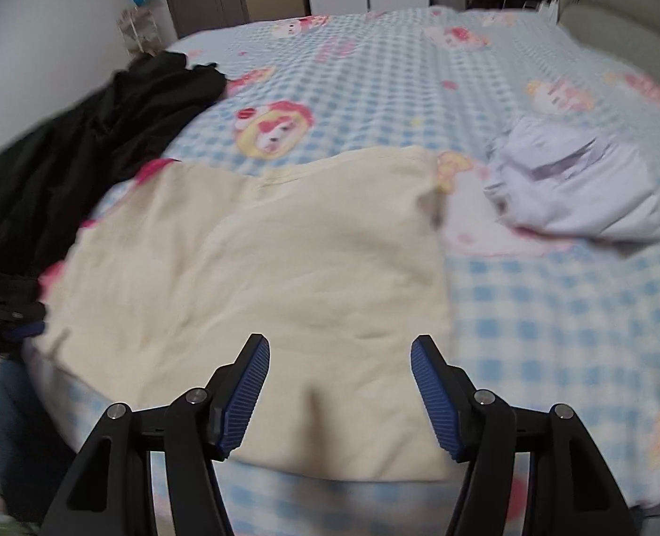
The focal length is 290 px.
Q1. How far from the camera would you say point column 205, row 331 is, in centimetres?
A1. about 18.8 cm

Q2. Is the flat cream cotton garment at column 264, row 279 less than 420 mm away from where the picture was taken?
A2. yes

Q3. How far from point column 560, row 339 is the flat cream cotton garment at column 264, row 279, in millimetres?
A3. about 217 mm

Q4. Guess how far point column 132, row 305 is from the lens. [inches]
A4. about 8.4 in

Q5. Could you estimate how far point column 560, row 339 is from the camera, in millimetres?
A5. about 153 mm

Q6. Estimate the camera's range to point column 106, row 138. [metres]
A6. about 0.355 m

